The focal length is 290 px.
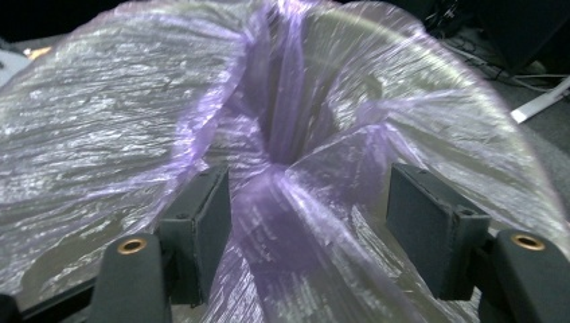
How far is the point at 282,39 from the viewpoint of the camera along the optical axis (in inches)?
6.75

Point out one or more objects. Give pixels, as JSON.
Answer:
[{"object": "bag", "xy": [276, 202]}]

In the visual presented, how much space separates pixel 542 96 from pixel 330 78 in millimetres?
1843

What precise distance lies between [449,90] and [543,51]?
1883 millimetres

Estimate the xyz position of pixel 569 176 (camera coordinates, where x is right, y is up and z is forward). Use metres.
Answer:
(1.218, -0.066, 1.243)

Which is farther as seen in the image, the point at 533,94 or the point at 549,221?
the point at 533,94

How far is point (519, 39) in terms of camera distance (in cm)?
139.1

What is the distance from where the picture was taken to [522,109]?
141.0 centimetres

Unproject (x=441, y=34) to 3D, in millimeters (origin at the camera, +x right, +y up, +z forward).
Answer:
(897, 725, 1657)

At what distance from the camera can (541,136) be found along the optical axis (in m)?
1.363

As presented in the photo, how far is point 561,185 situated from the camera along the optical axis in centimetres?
121.5

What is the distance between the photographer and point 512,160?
0.397 feet

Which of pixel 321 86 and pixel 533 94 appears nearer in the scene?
pixel 321 86

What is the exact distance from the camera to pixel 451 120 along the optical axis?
5.51 inches

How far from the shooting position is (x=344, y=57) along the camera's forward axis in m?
0.172

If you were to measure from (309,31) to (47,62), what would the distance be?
13.2cm

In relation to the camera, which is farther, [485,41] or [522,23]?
[485,41]

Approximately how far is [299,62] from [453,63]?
84 millimetres
